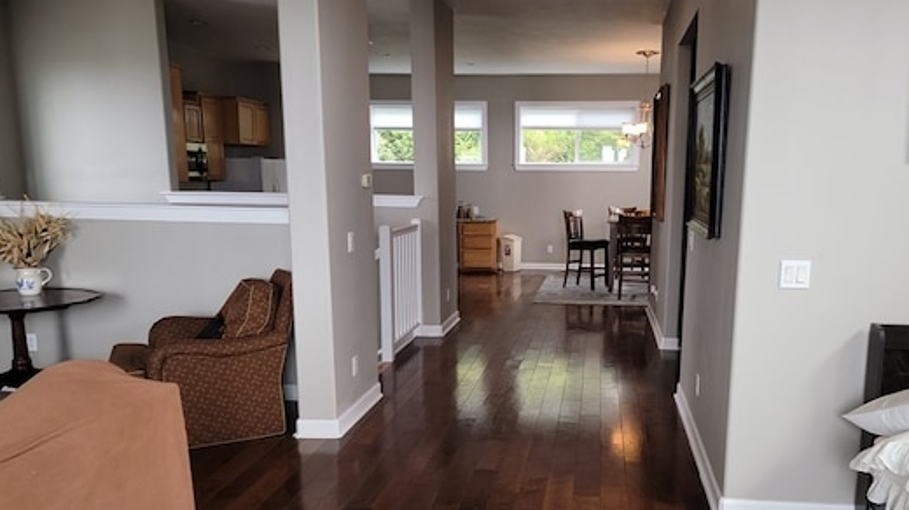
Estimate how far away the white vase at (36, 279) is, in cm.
401.6
